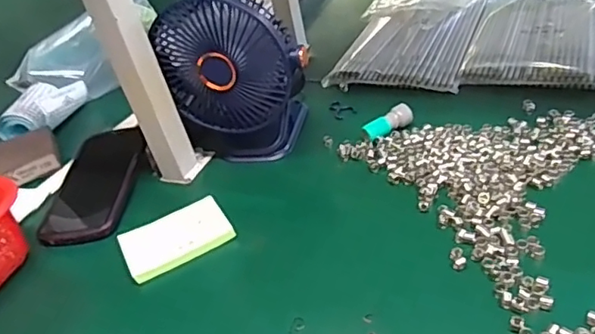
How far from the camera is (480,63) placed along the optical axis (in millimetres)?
706

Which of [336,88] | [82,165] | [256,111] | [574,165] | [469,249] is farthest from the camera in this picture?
[336,88]

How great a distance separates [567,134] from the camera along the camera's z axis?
21.92 inches

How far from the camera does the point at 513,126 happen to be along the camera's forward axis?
1.930 feet

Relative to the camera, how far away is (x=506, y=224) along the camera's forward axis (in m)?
0.469

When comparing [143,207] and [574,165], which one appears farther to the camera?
[143,207]

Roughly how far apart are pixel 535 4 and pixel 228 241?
61.3cm

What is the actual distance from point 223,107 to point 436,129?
237 mm

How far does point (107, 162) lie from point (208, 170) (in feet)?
0.410

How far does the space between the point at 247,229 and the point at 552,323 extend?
295 millimetres

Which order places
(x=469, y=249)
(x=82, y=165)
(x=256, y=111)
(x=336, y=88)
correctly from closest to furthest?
(x=469, y=249) < (x=256, y=111) < (x=82, y=165) < (x=336, y=88)

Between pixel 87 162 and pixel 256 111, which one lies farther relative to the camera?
pixel 87 162

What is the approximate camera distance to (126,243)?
0.551m

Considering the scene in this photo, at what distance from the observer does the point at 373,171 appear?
22.96 inches

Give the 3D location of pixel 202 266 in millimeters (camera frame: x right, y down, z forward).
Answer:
(-85, 92, 525)

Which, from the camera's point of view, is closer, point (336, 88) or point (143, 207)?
point (143, 207)

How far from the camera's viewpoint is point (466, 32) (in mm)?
787

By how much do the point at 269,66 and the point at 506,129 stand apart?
10.58 inches

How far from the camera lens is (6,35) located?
5.600ft

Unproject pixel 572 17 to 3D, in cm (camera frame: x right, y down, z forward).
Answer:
(40.0, -21.8, 76.0)

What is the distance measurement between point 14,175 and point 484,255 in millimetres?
550

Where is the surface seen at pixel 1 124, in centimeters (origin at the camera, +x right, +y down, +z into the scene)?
(-38.6, -5.6, 79.1)

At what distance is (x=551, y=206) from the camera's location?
487mm
